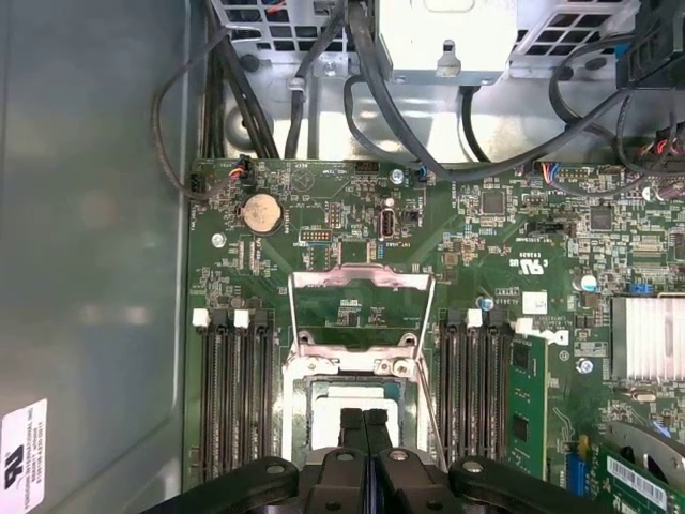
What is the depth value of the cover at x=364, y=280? Roughly 22.5 centimetres.
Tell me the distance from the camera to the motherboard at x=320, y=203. The motherboard at x=320, y=203 sits about 22.7 centimetres away.
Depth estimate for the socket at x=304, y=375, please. Estimated at 22.0 centimetres.
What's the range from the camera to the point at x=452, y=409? Roughly 22.0 centimetres.
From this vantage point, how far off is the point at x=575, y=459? 21.4 centimetres or so.
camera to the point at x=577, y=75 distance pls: The depth is 24.4 centimetres.
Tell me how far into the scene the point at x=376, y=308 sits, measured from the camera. About 22.4 centimetres.
